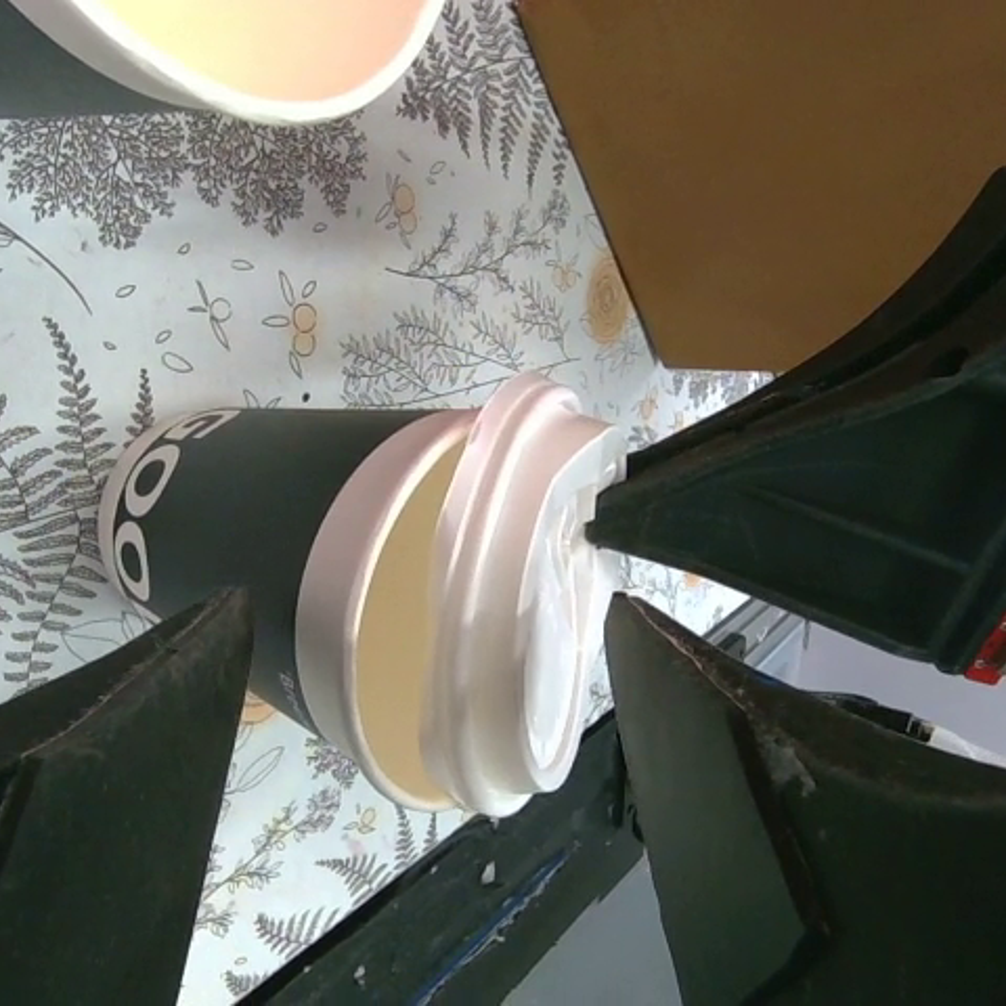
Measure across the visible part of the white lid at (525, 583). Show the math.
True size: about 8.5 cm
Edge pixels: (509, 811), (540, 376)
Apparent size = sqrt((540 - 509)^2 + (811 - 376)^2) = 436 px
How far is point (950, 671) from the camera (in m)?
0.176
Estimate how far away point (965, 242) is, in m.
0.180
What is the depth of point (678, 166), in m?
0.337
